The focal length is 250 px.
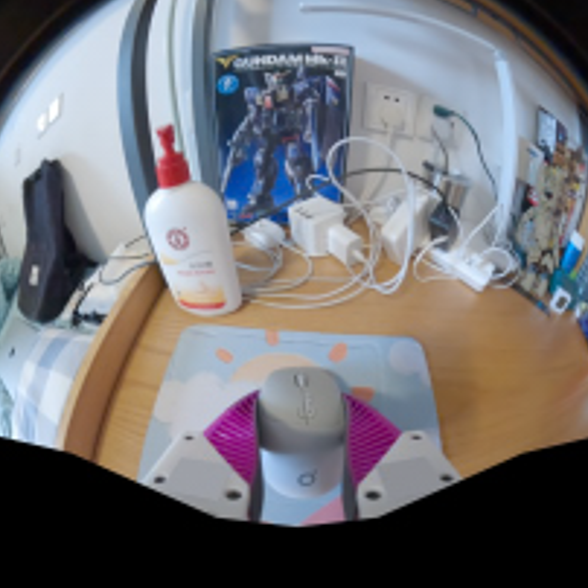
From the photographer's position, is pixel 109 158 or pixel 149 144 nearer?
pixel 149 144

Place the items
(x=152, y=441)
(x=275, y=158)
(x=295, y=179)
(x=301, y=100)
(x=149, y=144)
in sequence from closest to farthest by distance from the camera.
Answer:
(x=152, y=441) → (x=149, y=144) → (x=301, y=100) → (x=275, y=158) → (x=295, y=179)

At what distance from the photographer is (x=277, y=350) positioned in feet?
0.81

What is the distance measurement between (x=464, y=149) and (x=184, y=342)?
1.718 ft

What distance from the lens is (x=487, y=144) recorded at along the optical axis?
0.29 m

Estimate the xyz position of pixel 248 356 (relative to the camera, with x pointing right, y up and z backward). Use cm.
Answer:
(-4.4, -6.1, -24.2)

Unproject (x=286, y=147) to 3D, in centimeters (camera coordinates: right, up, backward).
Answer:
(-1.1, 20.3, -31.0)

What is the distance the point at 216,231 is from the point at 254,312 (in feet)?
0.35

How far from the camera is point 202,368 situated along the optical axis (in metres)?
0.23

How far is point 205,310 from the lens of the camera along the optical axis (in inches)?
10.59

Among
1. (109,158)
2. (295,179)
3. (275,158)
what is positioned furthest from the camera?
(109,158)

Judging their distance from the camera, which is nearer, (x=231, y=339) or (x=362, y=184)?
(x=231, y=339)

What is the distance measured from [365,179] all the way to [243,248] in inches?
9.49

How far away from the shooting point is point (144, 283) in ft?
0.91

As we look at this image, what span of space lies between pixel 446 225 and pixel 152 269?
37.4cm

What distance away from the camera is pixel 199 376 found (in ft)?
0.74

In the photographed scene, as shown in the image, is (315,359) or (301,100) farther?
(301,100)

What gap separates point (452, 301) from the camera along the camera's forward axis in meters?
0.29

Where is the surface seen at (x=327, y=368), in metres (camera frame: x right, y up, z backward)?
(0.031, -0.070, -0.231)

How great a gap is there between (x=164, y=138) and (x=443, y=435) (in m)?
0.34

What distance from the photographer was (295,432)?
0.12 meters

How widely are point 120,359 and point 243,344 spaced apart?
143mm

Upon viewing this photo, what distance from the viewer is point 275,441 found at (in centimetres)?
11.8
